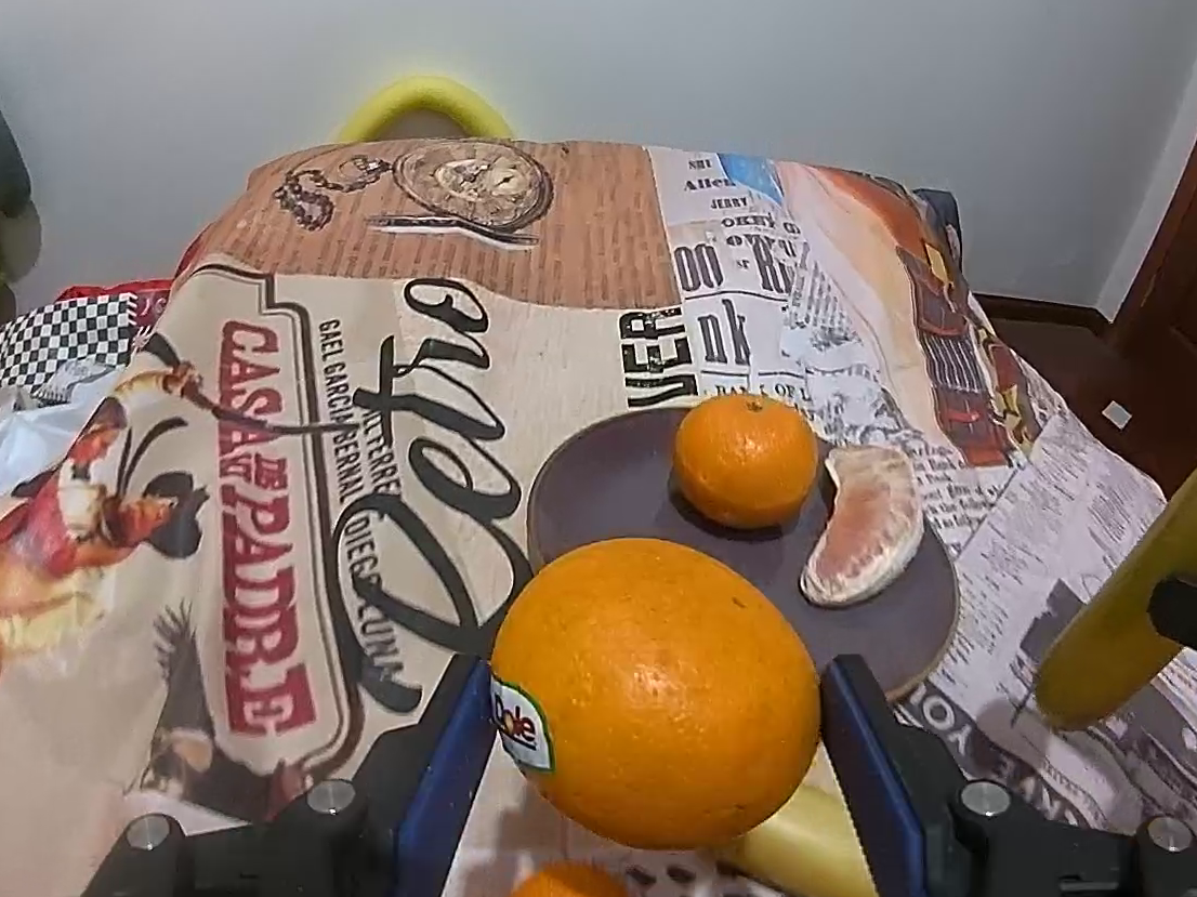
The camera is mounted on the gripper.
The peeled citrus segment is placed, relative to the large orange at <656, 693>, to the right in this shot.
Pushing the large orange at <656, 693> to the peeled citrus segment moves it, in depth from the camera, farther
